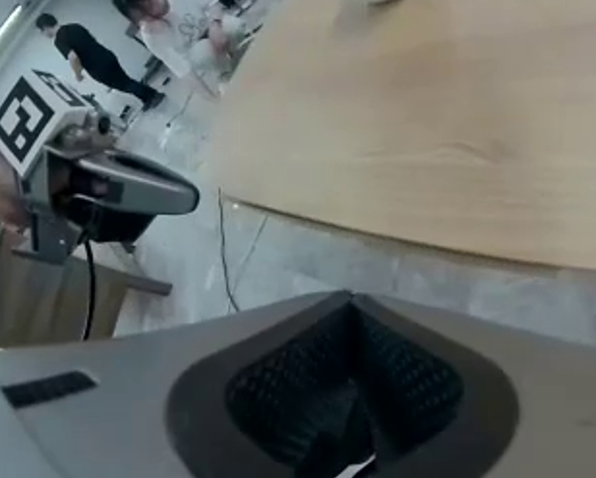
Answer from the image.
How far away from the viewer does the surface at (577, 333) sit?
42.6 cm
For my depth test, please say which of the surface at (287, 200) and the surface at (198, 293) is the farther object.
The surface at (198, 293)
The surface at (149, 266) is further than the surface at (554, 76) by how much?
168.0 cm
Please tell me the depth of the surface at (337, 204) as seen from the camera.
25.5 cm
How far would I have to move to get from the surface at (337, 204) to the surface at (523, 254) in a straight line?
15.3 cm
Tell me the distance from the camera to the surface at (523, 254).
14.5 cm
